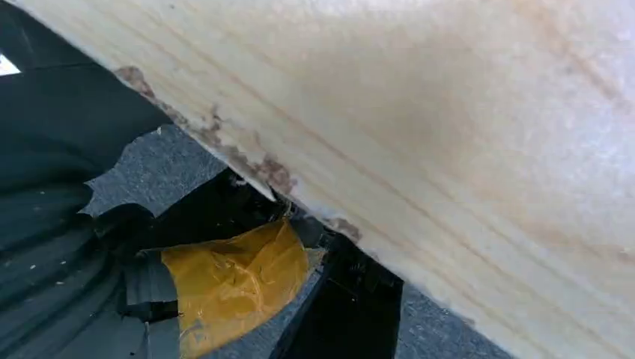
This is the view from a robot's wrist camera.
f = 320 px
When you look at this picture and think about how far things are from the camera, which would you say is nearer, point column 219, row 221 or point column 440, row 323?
point column 219, row 221

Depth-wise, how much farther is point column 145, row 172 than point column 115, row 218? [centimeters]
49.5 centimetres

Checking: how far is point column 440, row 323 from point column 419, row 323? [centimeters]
4.8 centimetres

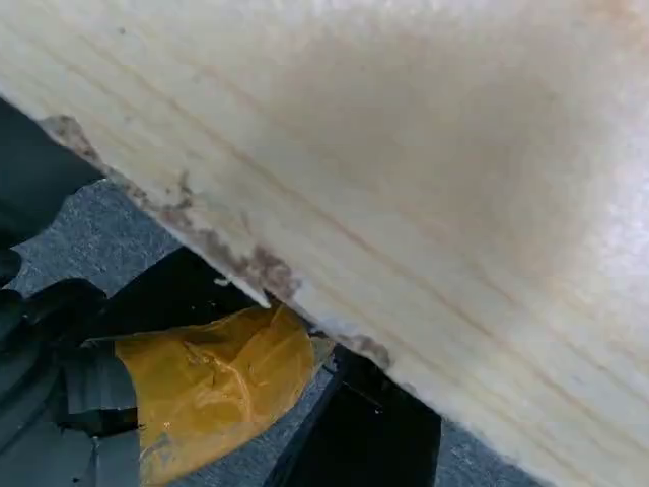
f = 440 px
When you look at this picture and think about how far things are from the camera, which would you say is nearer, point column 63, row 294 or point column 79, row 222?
point column 63, row 294

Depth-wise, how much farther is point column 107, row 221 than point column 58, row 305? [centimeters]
43.6 centimetres

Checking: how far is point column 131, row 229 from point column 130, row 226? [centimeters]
0.5 centimetres

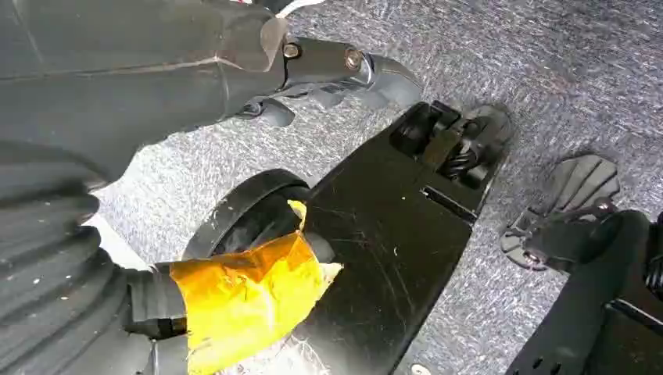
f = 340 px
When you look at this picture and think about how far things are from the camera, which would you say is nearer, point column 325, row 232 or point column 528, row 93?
point column 325, row 232

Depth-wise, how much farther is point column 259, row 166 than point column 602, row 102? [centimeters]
31.4 centimetres

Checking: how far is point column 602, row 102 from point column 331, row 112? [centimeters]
43.9 centimetres

